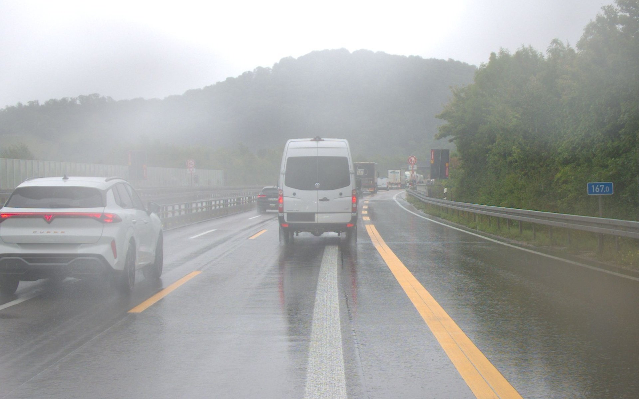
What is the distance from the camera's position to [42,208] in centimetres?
1405

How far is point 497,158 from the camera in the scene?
67.6 meters

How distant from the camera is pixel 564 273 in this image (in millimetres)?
23642

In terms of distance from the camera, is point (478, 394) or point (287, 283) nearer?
point (478, 394)

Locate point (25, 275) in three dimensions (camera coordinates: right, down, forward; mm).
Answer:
(-3555, 971, 13905)

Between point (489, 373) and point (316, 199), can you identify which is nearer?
point (489, 373)

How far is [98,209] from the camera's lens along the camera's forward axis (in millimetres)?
14035

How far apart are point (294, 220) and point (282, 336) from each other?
2767 millimetres

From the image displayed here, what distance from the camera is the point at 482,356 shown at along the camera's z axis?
390 inches

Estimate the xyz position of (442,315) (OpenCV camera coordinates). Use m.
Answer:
(1.43, 1.37, 13.04)

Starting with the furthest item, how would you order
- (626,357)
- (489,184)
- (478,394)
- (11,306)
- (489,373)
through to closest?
(489,184) → (626,357) → (11,306) → (489,373) → (478,394)

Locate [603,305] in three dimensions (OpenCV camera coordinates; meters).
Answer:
(5.92, 2.26, 23.64)

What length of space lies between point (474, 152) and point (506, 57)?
9702mm

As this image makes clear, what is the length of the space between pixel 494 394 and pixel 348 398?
3.54 ft

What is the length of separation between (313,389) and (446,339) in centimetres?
295

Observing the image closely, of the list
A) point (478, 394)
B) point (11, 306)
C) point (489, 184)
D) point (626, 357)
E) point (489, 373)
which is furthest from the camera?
point (489, 184)

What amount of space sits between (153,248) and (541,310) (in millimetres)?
11837

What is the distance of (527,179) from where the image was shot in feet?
177

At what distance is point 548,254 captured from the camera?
24073 mm

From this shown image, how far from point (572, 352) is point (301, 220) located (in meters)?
7.25

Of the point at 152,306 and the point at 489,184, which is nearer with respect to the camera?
the point at 152,306

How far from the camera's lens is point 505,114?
2727 inches

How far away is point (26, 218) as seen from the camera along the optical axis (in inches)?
551
